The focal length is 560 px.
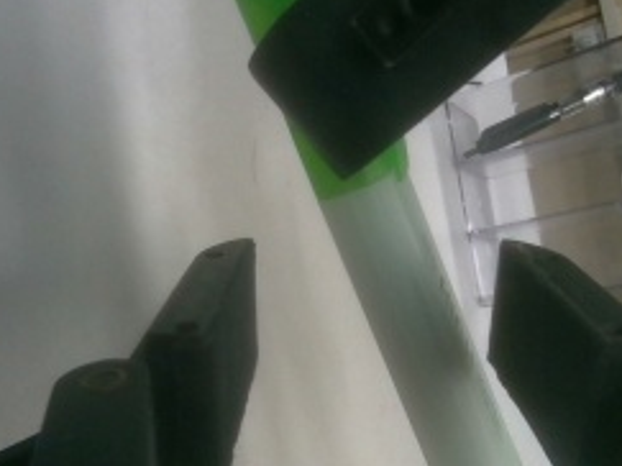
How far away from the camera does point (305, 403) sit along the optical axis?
173 mm

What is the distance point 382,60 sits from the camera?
73 millimetres

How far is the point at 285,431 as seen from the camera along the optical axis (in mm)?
163

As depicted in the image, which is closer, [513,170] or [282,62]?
[282,62]

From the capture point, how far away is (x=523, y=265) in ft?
0.28

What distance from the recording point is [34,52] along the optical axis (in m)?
0.12

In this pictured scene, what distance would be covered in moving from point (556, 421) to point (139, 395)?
0.06m

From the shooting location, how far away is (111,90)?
0.14 m

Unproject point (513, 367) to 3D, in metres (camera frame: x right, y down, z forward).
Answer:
(0.035, 0.023, 0.096)

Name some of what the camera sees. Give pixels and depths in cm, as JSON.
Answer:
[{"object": "pale barrel", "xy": [423, 321], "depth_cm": 9.6}]

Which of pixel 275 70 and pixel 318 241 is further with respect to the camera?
pixel 318 241

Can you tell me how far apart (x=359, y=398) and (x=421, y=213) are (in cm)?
11.9

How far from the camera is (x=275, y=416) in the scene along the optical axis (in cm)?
16.0

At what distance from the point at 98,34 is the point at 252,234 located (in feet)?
0.22

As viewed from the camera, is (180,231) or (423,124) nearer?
(180,231)

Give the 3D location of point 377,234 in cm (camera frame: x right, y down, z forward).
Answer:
(1.1, 0.0, 9.2)

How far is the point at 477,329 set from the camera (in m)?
0.31

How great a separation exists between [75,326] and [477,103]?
10.53 inches
